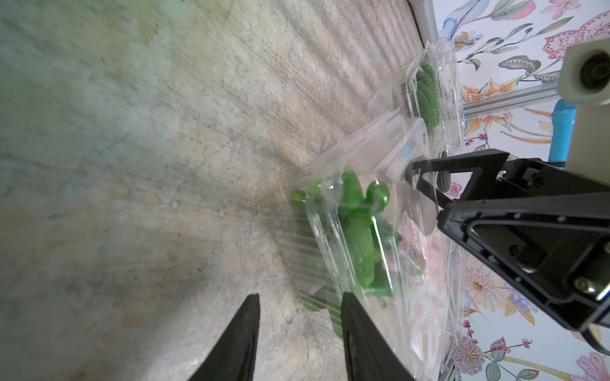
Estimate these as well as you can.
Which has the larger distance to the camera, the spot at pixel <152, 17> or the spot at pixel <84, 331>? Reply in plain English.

It's the spot at pixel <152, 17>.

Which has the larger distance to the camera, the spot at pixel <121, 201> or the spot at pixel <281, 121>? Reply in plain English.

It's the spot at pixel <281, 121>.

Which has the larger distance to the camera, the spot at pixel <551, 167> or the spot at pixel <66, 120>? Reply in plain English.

It's the spot at pixel <551, 167>.

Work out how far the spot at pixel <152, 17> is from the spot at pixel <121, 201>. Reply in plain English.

Around 8cm, point to point.

